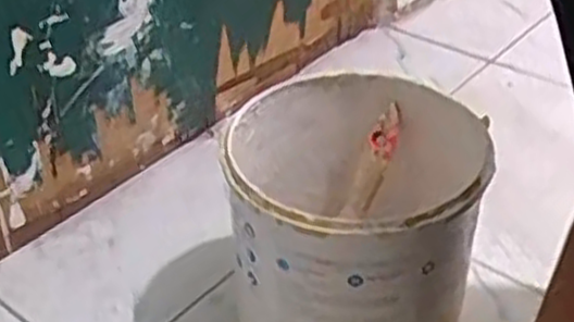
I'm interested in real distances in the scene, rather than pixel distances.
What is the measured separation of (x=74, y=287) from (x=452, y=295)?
32.5 centimetres

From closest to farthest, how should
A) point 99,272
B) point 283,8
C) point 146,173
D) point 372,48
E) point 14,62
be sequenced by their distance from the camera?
point 14,62 → point 99,272 → point 146,173 → point 283,8 → point 372,48

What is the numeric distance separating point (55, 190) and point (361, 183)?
289mm

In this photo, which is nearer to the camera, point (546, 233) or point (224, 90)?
point (546, 233)

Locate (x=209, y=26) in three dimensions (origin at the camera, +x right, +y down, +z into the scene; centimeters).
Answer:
(-7.7, -13.2, 83.5)

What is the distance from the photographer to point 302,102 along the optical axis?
65.9cm

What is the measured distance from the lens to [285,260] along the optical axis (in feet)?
1.794

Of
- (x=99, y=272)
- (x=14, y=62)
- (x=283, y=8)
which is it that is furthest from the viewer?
(x=283, y=8)

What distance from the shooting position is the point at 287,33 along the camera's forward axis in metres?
0.951

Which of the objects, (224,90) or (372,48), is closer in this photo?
(224,90)

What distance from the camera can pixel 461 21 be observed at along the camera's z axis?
117.6cm

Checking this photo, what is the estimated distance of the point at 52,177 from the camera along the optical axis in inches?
29.49

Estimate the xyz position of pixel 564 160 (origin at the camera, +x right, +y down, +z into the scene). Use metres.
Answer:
(0.292, 0.000, 0.921)

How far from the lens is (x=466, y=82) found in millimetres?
984

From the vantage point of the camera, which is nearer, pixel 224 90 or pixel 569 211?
pixel 569 211

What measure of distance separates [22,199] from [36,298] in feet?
0.293

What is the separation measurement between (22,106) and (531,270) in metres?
0.450

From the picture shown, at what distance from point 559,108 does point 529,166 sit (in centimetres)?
8.9

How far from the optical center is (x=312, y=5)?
97.0 centimetres

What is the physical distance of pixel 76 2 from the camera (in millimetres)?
696

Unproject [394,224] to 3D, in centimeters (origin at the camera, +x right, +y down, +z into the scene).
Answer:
(6.4, 3.8, 51.3)

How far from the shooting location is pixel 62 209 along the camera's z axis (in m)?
0.774

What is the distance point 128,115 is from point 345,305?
0.335 m
